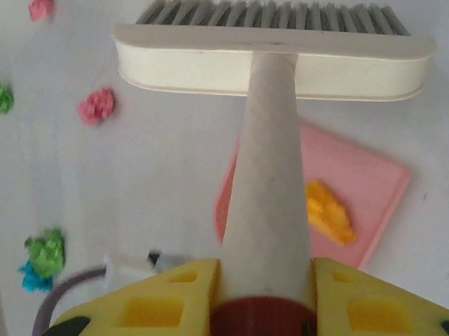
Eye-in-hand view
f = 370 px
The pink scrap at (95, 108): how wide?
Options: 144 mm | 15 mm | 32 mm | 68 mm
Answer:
32 mm
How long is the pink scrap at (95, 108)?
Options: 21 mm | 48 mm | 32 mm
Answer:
48 mm
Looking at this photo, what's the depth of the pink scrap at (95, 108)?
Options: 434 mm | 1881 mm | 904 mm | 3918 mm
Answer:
434 mm
